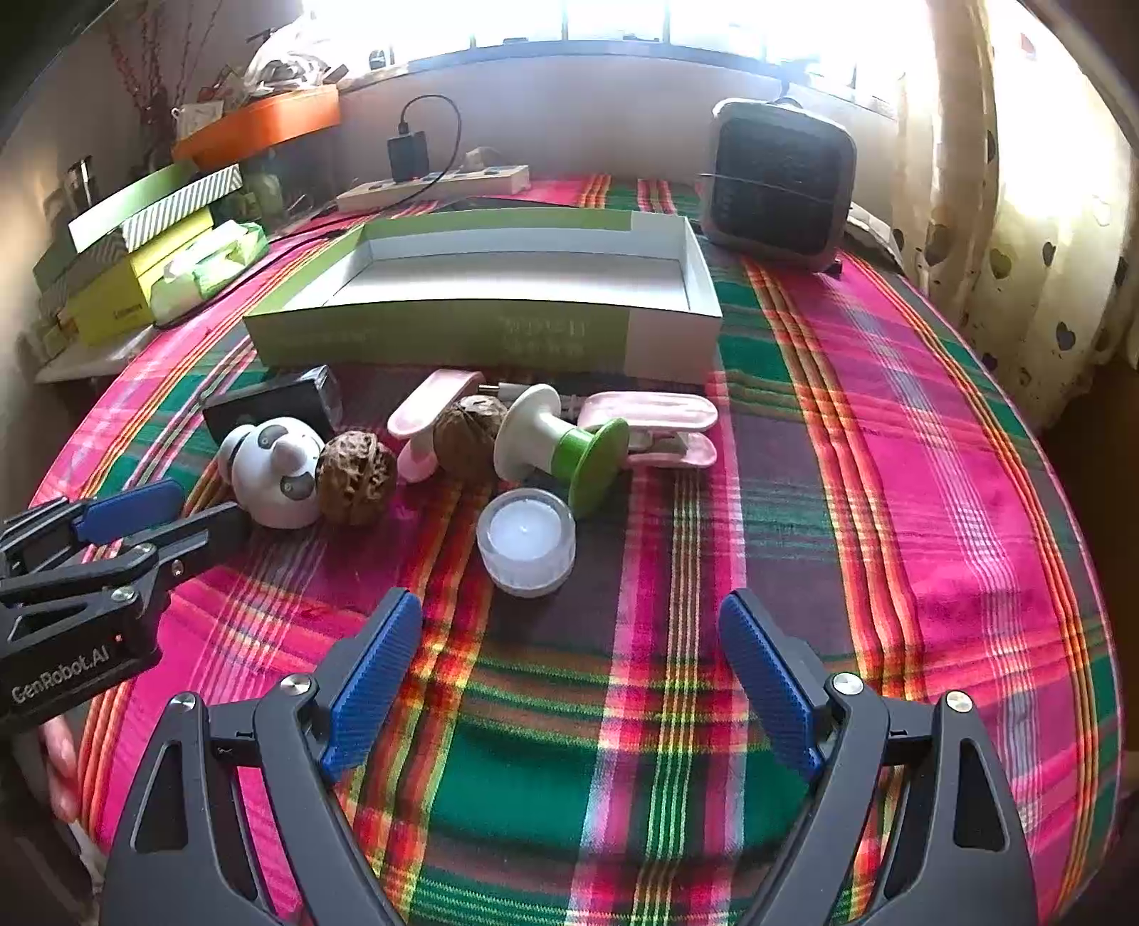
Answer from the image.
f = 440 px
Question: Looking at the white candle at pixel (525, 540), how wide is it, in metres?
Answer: 0.027m

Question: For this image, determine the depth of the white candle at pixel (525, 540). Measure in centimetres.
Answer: 11.8cm

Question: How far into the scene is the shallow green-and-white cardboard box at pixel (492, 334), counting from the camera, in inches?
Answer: 7.0in

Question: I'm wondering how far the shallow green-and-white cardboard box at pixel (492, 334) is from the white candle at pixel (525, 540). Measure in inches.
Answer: 3.9in

